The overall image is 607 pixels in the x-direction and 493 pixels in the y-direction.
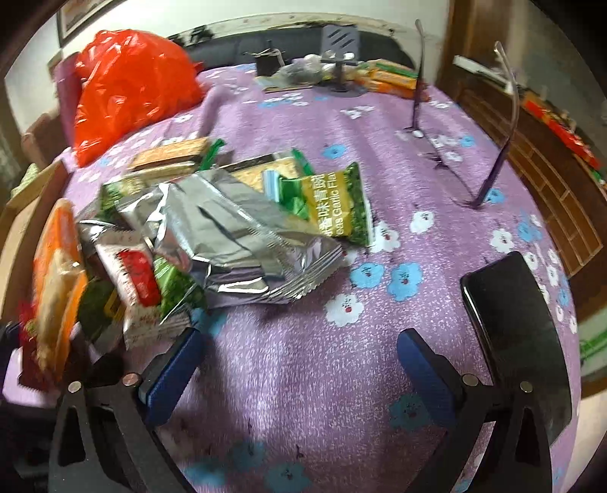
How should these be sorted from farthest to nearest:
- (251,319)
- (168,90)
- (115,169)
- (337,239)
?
1. (168,90)
2. (115,169)
3. (337,239)
4. (251,319)

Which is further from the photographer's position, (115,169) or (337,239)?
(115,169)

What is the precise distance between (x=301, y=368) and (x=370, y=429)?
0.155 ft

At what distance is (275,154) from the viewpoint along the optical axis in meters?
0.163

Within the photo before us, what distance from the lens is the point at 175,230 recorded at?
0.086 meters

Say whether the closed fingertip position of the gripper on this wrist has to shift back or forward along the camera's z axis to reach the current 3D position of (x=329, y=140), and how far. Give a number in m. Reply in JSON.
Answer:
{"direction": "forward", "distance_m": 0.076}

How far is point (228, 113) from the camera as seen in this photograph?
25.2 centimetres

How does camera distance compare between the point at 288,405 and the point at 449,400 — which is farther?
the point at 288,405

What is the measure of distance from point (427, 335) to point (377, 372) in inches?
1.40

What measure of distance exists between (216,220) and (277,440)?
0.104 meters

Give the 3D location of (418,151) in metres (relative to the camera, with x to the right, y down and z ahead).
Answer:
(0.124, -0.114, 0.200)

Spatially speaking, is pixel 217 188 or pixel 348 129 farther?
pixel 348 129

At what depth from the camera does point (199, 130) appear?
0.216 m

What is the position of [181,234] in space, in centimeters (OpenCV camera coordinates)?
(-4.8, -1.1, 8.5)

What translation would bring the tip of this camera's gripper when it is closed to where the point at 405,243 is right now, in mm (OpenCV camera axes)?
(67, -48, 9)

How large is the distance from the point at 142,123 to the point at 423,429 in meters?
0.458

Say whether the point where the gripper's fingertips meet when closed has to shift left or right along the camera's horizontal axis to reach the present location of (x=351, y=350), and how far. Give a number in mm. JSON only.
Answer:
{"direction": "right", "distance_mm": 25}

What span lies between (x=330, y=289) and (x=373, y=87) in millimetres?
364

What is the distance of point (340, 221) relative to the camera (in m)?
0.125

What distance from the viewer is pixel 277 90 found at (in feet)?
0.989

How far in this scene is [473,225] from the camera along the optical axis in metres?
0.148

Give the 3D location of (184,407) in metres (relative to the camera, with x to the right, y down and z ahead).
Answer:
(-0.059, 0.075, 0.092)

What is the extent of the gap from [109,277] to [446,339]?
0.197 metres

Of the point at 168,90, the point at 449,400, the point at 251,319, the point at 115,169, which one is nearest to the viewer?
the point at 449,400

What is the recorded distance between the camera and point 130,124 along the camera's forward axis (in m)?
0.241

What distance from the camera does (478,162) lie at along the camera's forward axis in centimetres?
19.3

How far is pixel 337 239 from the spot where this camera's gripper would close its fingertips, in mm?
57
